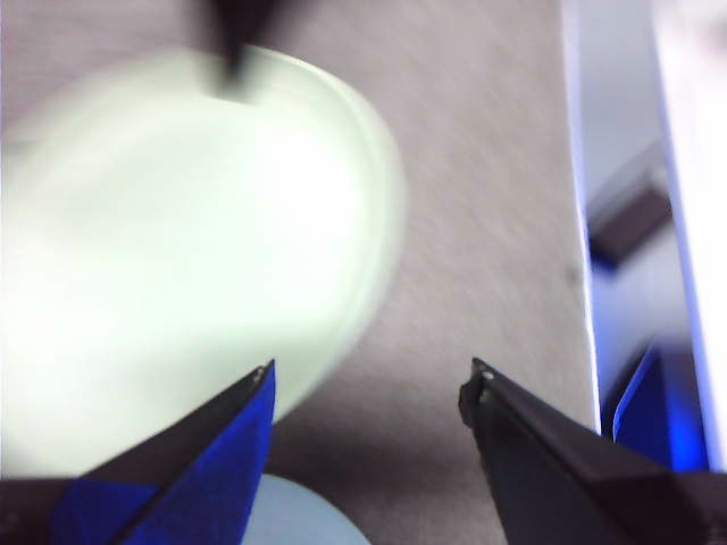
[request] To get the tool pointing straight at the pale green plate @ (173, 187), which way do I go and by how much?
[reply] 10.8 cm to the left, 1.7 cm up
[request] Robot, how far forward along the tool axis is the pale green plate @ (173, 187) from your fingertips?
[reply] 16.4 cm
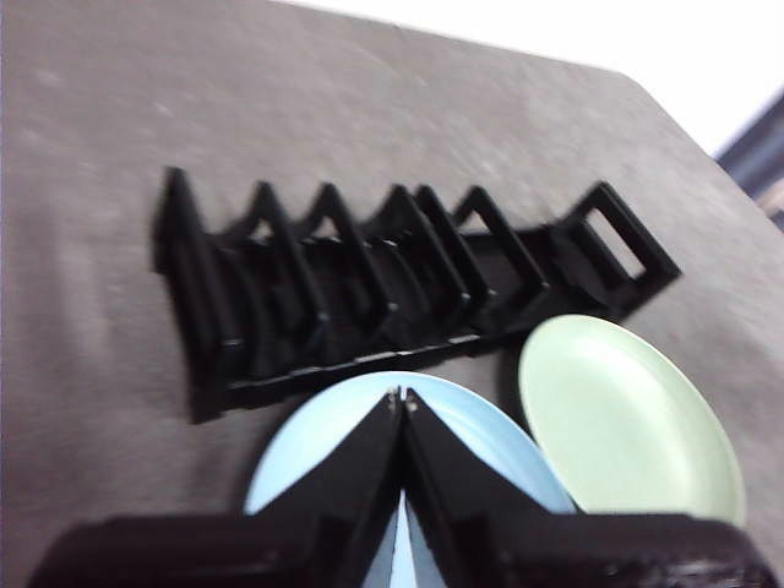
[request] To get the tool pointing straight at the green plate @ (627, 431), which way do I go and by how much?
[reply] 18.0 cm to the right, 18.7 cm down
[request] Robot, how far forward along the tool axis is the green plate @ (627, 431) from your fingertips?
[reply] 26.4 cm
